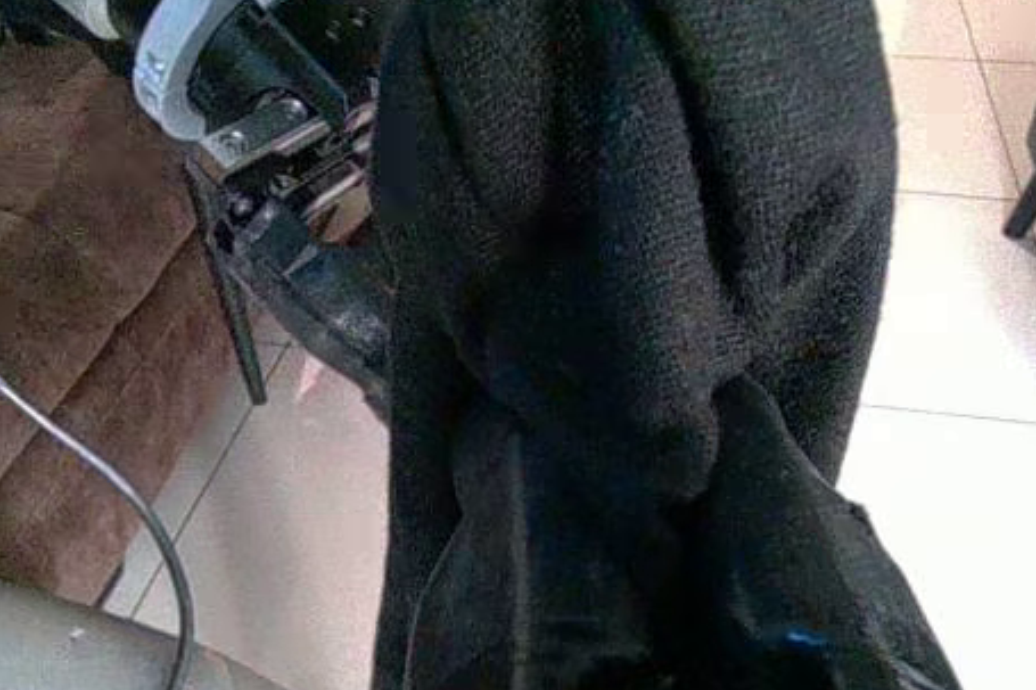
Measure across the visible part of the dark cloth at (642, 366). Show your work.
Physical span ~ 4.7 cm
Endpoints: (392, 364), (863, 369)
Apparent span = sqrt((863 - 392)**2 + (369 - 364)**2) = 471 px
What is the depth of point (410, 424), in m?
0.093
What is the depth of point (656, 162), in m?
0.061
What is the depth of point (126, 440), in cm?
95.6
